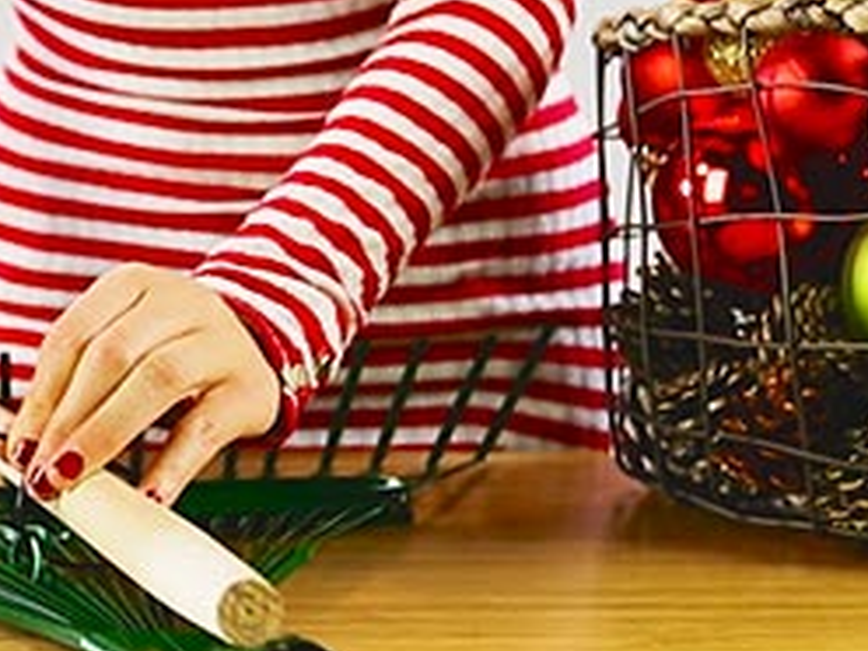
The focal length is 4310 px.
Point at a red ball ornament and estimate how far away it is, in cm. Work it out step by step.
Position in the image: (736, 211)
Opposite edges: (656, 166), (824, 264)
Size in the image = sqrt((824 - 656)**2 + (264 - 166)**2) = 194 px
True size ~ 8.6 cm
Distance from the camera = focal length * true size / size in the image = 4310 * 8.6 / 194 = 191.1 cm
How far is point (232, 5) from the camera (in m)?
2.387
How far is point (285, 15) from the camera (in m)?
2.383
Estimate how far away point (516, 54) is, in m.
2.089
